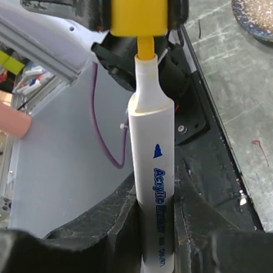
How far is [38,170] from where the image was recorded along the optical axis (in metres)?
0.718

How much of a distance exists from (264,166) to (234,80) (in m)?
0.143

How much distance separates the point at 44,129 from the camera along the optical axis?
786 millimetres

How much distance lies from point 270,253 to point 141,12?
0.183 ft

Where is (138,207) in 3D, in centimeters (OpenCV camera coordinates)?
(0.1, 2.3, 10.7)

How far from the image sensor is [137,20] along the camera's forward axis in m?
0.070

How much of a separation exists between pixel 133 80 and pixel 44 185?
361 mm

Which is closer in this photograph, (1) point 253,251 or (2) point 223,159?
(1) point 253,251

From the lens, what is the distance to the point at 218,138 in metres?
0.412

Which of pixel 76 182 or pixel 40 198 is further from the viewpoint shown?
pixel 40 198

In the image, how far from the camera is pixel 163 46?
411 millimetres

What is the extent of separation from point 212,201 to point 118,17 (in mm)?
337

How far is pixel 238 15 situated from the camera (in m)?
0.457

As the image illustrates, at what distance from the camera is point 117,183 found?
0.513 m

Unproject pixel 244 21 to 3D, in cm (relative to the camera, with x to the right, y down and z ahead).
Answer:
(15.4, -16.5, 44.6)

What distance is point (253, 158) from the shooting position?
365 millimetres

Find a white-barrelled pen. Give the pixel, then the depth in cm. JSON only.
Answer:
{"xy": [152, 177], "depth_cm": 10.2}

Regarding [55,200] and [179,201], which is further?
[55,200]
